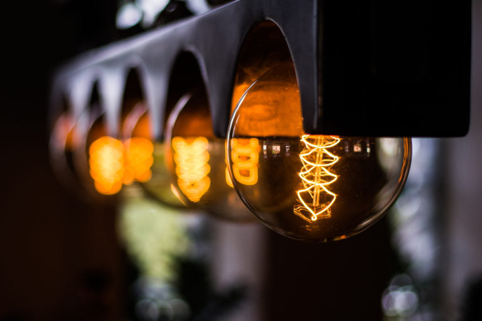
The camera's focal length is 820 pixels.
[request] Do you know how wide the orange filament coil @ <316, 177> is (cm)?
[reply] 1.9
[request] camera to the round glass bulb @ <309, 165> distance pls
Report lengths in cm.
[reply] 41.5
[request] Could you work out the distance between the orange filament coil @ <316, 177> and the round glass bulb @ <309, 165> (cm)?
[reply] 0.7
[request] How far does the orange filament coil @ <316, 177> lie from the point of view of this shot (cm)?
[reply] 41.4
